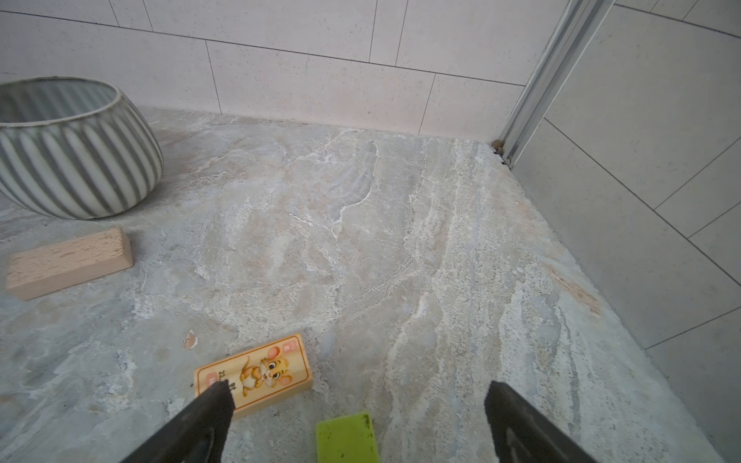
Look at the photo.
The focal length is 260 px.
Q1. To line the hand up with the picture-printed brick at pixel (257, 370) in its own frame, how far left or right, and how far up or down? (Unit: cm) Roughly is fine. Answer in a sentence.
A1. In gripper coordinates, pointing the fingers straight at the picture-printed brick at pixel (257, 370) calls for a shift of 6 centimetres left and 4 centimetres down.

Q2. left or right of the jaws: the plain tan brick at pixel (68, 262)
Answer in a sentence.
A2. In the photo, the plain tan brick at pixel (68, 262) is found to the left of the gripper.

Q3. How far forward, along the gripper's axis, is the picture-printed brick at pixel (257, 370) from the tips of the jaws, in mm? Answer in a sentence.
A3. Projected onto the approach axis, the distance from the fingertips to the picture-printed brick at pixel (257, 370) comes to 43 millimetres.

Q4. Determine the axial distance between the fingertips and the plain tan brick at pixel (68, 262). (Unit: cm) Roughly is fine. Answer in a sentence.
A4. The forward offset of the plain tan brick at pixel (68, 262) from the gripper's fingertips along the approach axis is 9 centimetres.

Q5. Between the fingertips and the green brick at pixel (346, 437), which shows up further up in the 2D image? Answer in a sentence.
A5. In the 2D image, the fingertips appear further up.

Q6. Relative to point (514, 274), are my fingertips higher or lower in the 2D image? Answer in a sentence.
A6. In the 2D image, the fingertips appear lower than point (514, 274).

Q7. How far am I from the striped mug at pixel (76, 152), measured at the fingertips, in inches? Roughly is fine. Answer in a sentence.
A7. The straight-line distance between the gripper tips and the striped mug at pixel (76, 152) is 9 inches.

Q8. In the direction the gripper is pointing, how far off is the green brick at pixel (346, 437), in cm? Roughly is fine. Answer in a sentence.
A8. Only counting the approach direction, the green brick at pixel (346, 437) is forward of the fingertip plane by 2 centimetres.

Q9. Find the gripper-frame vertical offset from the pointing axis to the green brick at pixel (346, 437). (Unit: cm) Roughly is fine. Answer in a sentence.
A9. In the end effector's frame, the vertical correction needed to align with the green brick at pixel (346, 437) is 5 centimetres down.

